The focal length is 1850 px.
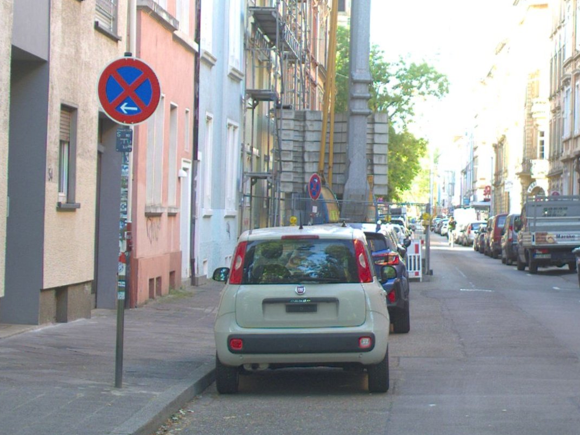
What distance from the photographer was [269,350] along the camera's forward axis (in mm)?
16740

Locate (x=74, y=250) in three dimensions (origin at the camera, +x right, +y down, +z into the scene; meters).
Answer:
(-2.74, 0.42, 23.65)

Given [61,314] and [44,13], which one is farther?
[61,314]

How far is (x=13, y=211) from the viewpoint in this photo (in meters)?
20.0

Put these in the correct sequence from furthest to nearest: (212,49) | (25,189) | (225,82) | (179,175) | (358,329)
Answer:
(225,82), (212,49), (179,175), (25,189), (358,329)

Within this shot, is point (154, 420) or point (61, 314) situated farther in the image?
point (61, 314)

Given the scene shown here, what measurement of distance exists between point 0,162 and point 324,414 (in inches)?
227

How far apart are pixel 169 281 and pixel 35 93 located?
882cm

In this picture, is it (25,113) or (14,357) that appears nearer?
(14,357)

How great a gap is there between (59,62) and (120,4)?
169 inches

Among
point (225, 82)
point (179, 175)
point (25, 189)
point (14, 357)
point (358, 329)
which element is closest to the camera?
point (358, 329)

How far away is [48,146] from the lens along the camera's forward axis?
22.8 metres

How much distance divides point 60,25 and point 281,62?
32.7 m

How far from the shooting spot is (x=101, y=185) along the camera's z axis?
25.7 meters

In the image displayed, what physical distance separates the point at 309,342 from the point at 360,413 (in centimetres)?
161

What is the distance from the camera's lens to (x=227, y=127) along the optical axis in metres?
41.4

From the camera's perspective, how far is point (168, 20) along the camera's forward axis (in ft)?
99.8

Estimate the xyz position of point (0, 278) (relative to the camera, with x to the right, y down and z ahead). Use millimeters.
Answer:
(-3035, 636, 19578)

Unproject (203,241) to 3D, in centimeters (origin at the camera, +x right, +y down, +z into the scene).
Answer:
(-174, 48, 3745)

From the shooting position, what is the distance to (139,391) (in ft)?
51.1

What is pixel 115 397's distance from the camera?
15014 mm

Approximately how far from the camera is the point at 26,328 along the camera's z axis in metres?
21.4

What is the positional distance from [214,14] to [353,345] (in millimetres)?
21623
